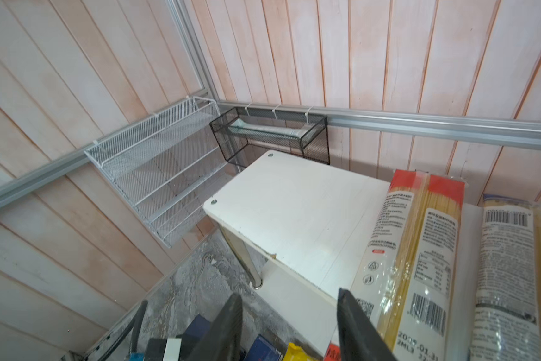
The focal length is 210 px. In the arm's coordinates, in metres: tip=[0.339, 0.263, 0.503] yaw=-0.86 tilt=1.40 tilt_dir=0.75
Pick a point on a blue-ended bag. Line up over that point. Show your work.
Blue-ended bag: pixel (509, 260)
Going straight down, the gripper lands: below the image
Error right in the image ≈ 0.189 m
Error up in the image ≈ 0.069 m
Image right, in the arm's axes = (cos(yaw), sin(yaw)) = (cos(-0.86), sin(-0.86)) = (0.652, -0.758)
Image up, in the arm's axes = (-sin(yaw), cos(yaw)) = (0.758, 0.652)
Move = error right × image right + error up × image up = 0.189 × (0.652, -0.758) + 0.069 × (0.758, 0.652) = (0.176, -0.098) m
Goal = tip + move = (0.339, 0.263) + (0.176, -0.098) = (0.515, 0.165) m
Length of the move = √(0.176² + (-0.098)²) = 0.201 m
Already lined up (within 0.02 m)? 0.201 ≥ 0.02, so no
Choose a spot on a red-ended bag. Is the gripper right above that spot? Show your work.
Red-ended bag: pixel (418, 243)
Going straight down, the gripper lands: below the image
Error right in the image ≈ 0.121 m
Error up in the image ≈ 0.098 m
Image right, in the arm's axes = (cos(yaw), sin(yaw)) = (cos(-0.86), sin(-0.86)) = (0.652, -0.758)
Image up, in the arm's axes = (-sin(yaw), cos(yaw)) = (0.758, 0.652)
Move = error right × image right + error up × image up = 0.121 × (0.652, -0.758) + 0.098 × (0.758, 0.652) = (0.153, -0.028) m
Goal = tip + move = (0.339, 0.263) + (0.153, -0.028) = (0.492, 0.235) m
Length of the move = √(0.153² + (-0.028)²) = 0.156 m
Lined up (within 0.02 m)? 0.156 ≥ 0.02, so no
